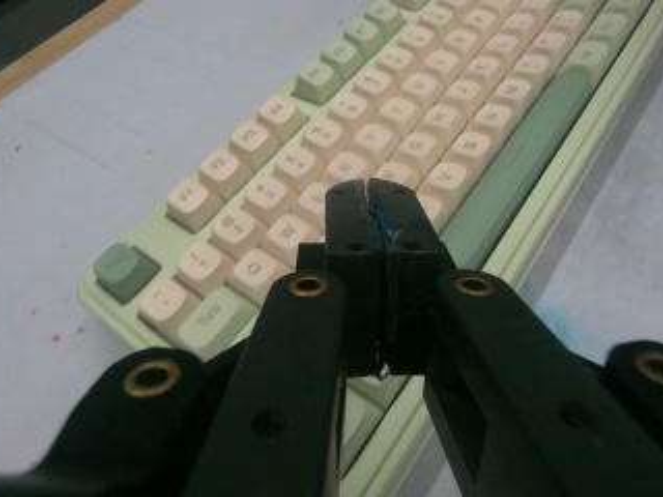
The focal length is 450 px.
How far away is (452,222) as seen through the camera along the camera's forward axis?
0.163m

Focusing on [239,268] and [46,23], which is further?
[46,23]

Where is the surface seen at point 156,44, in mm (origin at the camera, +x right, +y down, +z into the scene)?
(-134, -156, 346)

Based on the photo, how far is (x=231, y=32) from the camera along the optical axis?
1.096 ft

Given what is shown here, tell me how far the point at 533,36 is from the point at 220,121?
0.581 ft

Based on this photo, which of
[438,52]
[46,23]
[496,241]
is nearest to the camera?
[496,241]

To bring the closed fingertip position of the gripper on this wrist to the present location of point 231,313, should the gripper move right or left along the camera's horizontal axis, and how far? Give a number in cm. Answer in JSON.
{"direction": "left", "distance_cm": 4.2}

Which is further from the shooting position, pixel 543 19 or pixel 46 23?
pixel 46 23

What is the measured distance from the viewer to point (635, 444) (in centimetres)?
4.8

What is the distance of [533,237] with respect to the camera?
161 millimetres

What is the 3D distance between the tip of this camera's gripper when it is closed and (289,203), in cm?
7.9

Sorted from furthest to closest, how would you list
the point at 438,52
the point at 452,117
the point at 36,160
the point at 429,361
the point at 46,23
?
the point at 46,23 → the point at 36,160 → the point at 438,52 → the point at 452,117 → the point at 429,361

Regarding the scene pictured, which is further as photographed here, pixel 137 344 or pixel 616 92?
pixel 616 92

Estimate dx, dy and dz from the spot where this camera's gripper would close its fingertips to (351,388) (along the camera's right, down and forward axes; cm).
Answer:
(-0.1, 4.7, 2.8)

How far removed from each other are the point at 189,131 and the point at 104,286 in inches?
5.16

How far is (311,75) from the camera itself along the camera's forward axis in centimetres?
21.3

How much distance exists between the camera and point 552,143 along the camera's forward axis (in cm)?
17.5

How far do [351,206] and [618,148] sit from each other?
0.162 metres

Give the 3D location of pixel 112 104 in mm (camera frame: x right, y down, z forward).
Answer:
(-150, -99, 311)

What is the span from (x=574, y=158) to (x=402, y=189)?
0.351 ft

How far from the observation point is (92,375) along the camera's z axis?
0.626 feet

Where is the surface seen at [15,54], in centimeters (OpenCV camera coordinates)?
(-95.7, -58.7, 137.8)

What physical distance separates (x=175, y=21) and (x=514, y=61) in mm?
278

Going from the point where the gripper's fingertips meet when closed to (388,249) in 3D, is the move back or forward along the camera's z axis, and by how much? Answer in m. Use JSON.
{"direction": "back", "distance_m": 0.021}

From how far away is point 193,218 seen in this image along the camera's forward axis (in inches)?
7.18

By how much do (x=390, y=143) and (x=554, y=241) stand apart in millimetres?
78

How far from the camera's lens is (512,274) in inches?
6.11
